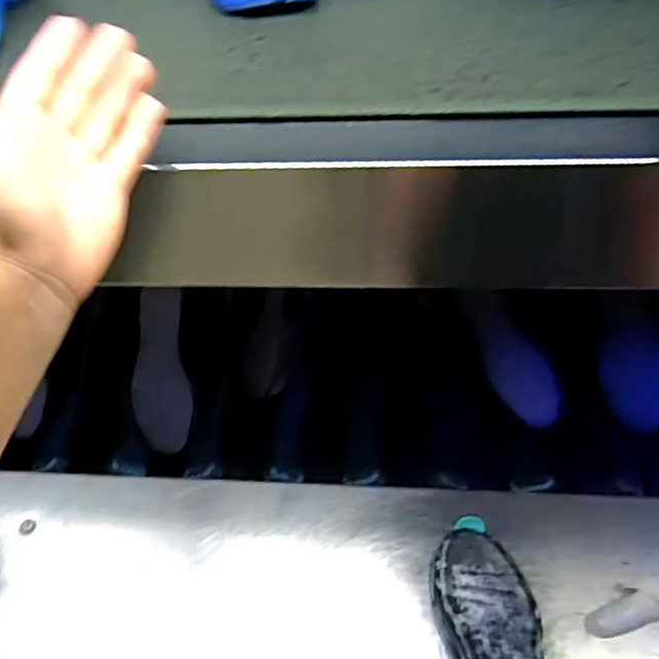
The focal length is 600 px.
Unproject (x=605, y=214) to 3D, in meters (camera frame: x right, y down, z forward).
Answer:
(0.317, -0.138, 0.830)

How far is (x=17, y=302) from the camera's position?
8.91 inches

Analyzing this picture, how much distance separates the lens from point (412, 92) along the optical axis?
394 mm

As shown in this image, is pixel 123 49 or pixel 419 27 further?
pixel 419 27

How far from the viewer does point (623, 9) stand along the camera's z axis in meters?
0.486

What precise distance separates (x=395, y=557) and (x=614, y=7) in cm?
49.0

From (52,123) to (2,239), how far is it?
0.080m

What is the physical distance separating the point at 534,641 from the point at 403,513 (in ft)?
0.497

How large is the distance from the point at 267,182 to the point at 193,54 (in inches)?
16.10

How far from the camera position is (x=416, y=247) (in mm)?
832

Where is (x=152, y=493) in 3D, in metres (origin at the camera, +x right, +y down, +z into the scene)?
(-0.189, 0.174, 0.608)

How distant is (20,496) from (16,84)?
45.4 centimetres

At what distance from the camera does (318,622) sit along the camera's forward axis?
0.588m

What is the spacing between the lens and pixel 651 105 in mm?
400

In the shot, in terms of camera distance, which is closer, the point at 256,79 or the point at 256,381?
the point at 256,79

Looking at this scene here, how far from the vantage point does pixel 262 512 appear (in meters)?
0.616

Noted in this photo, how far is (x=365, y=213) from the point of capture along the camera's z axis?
2.732 feet

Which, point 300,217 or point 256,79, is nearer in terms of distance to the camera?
point 256,79

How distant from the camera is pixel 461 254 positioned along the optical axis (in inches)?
32.64

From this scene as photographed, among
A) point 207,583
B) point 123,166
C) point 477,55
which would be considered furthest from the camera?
point 207,583

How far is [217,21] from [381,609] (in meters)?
0.536

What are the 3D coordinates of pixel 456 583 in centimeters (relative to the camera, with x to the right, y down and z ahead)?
(10.7, 23.3, 58.6)

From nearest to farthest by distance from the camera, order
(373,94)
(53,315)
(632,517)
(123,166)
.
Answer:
1. (53,315)
2. (123,166)
3. (373,94)
4. (632,517)
